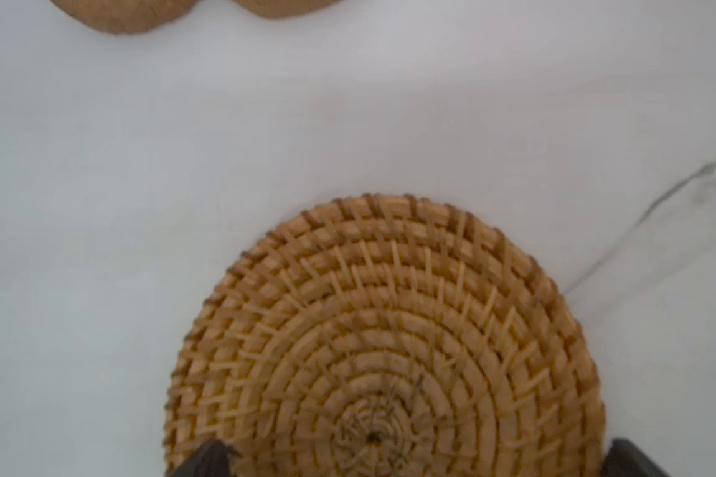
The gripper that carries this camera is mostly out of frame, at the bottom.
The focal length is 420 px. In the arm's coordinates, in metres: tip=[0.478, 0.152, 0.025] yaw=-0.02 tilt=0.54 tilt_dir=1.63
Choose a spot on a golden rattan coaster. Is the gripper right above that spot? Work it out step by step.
Golden rattan coaster: pixel (386, 390)
Going straight down, the gripper lands at: (417, 470)
Offset right in the picture ≈ -0.007 m
Offset up in the picture ≈ 0.017 m
Picture right, in the arm's axes = (cos(yaw), sin(yaw)) = (cos(-0.02), sin(-0.02)) = (1.000, -0.020)
Picture up, in the arm's axes = (-sin(yaw), cos(yaw)) = (0.020, 1.000)
Move = offset right · picture right + offset up · picture up = -0.007 · (1.000, -0.020) + 0.017 · (0.020, 1.000) = (-0.007, 0.017) m
New position = tip + move = (0.478, 0.152) + (-0.007, 0.017) = (0.471, 0.169) m
Distance to move = √((-0.007)² + 0.017²) = 0.018 m
Lined up (within 0.02 m)? 0.018 < 0.02, so yes
